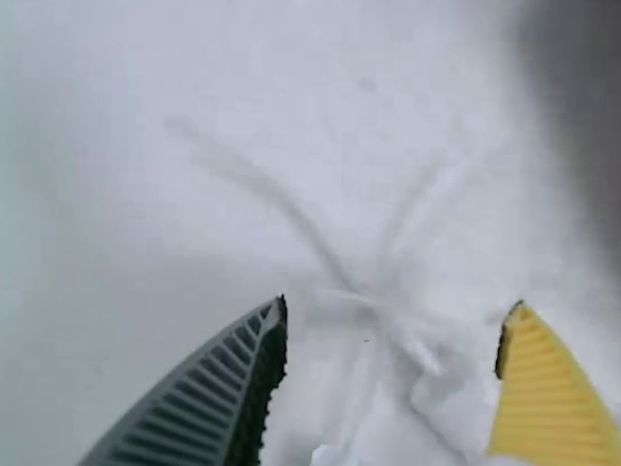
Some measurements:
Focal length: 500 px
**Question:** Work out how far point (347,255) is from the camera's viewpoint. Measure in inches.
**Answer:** 6.3 in

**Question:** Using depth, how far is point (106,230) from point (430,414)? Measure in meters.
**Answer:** 0.124 m

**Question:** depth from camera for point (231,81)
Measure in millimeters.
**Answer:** 160 mm

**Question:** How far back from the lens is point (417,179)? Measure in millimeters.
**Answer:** 152 mm

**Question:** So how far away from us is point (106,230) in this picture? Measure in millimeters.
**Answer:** 174 mm

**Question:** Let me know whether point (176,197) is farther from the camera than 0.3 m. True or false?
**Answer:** false

